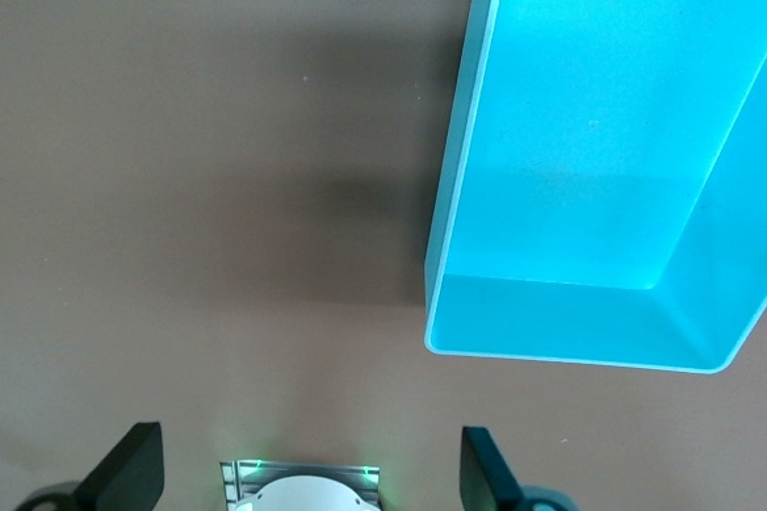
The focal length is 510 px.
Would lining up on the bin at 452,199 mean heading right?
Yes
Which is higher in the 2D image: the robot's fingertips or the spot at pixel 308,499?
The robot's fingertips
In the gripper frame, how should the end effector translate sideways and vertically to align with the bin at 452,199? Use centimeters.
8 right; 8 up
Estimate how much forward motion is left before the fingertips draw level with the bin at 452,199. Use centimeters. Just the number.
18
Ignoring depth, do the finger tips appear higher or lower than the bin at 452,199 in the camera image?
Lower
